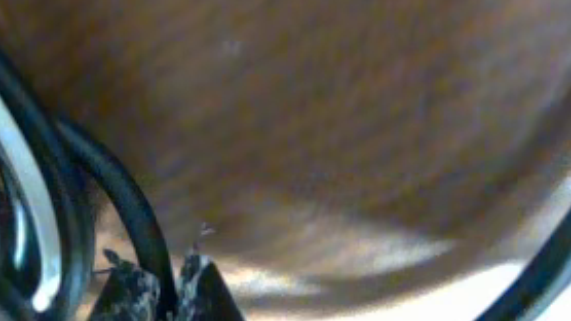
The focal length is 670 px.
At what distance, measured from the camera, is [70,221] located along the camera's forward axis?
98 mm

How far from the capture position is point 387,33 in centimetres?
8.6

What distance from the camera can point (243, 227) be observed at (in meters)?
0.104

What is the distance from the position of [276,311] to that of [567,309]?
0.131ft

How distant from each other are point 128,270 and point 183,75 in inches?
1.13

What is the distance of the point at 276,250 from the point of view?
105mm

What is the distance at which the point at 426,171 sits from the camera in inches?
3.67

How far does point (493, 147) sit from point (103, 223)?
5.9 cm

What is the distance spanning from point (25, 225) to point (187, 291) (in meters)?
0.029

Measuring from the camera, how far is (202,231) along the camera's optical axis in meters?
0.107

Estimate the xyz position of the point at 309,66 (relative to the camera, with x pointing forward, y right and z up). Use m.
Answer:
(0.090, 0.003, 0.012)

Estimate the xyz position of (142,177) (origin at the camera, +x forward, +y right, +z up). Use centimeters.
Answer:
(10.5, -2.3, -0.3)

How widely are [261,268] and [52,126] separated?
3.9 cm

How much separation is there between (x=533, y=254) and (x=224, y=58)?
0.154ft

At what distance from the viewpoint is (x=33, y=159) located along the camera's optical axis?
9.3cm

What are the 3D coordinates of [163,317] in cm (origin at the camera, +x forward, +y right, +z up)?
(9.4, -1.7, -2.2)

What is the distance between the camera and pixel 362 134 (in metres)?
0.093

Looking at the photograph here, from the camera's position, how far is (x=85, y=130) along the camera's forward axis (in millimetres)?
100
